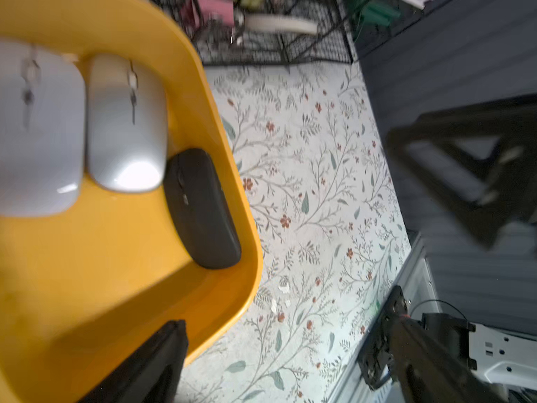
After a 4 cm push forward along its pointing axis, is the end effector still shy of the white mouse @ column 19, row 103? Yep
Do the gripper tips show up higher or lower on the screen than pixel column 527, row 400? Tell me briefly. In the shot, the gripper tips appear higher than pixel column 527, row 400.
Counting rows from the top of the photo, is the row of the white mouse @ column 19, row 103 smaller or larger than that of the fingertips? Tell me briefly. The row number is smaller for the white mouse @ column 19, row 103.
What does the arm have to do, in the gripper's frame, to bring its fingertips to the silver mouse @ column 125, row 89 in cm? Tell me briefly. 12.8 cm left, 7.5 cm up and 14.4 cm forward.
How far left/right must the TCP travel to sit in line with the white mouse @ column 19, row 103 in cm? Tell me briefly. Something like 16.5 cm left.
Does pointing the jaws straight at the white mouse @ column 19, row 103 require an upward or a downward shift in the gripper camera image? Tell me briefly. Up, in the image.
